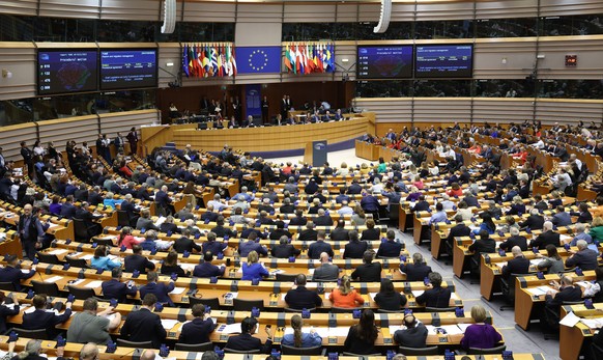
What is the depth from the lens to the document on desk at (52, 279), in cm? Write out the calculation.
Edges: (44, 281), (62, 276)
True span across the line of sight ≈ 36.2 cm
Span in pixels = √((62 - 44)² + (281 - 276)²) = 19 px
Focal length ≈ 630 px
Distance = focal length · true span / span in pixels = 630 · 36.2 / 19 = 1200.3 cm
